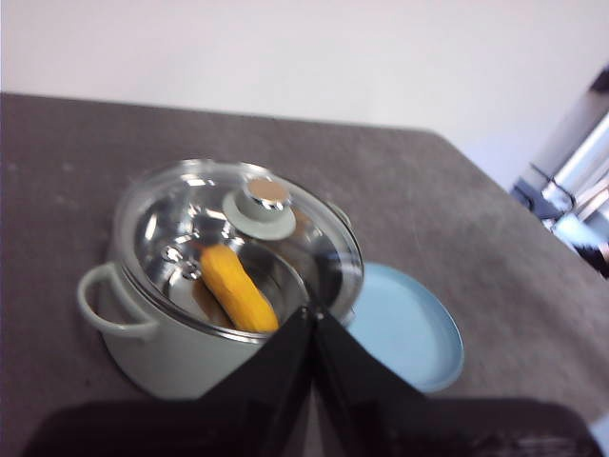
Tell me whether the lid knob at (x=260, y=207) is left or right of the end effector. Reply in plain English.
In this image, the lid knob at (x=260, y=207) sits on the gripper's left.

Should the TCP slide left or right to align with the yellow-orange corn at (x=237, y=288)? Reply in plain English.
The yellow-orange corn at (x=237, y=288) lies to the gripper's left.

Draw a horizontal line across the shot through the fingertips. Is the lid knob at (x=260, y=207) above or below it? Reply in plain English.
In the shot, the lid knob at (x=260, y=207) is above the fingertips.

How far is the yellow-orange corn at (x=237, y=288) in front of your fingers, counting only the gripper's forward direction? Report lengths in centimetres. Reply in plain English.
The fingertips would come level with the yellow-orange corn at (x=237, y=288) after a forward move of 25.9 centimetres.

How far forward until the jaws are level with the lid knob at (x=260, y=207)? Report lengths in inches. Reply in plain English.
For the fingertips to be even with the lid knob at (x=260, y=207), the arm must advance 9.3 inches.

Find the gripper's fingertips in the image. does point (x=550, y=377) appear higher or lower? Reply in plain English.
In the image, point (x=550, y=377) appears lower than the gripper's fingertips.

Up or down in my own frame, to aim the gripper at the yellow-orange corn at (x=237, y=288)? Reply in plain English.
In the gripper's frame, pointing straight at the yellow-orange corn at (x=237, y=288) requires the gripper to move down.

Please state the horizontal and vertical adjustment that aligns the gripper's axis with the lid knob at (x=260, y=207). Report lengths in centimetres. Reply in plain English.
The alignment correction needed for the lid knob at (x=260, y=207) in the gripper frame is 4.4 centimetres to the left and 4.0 centimetres down.

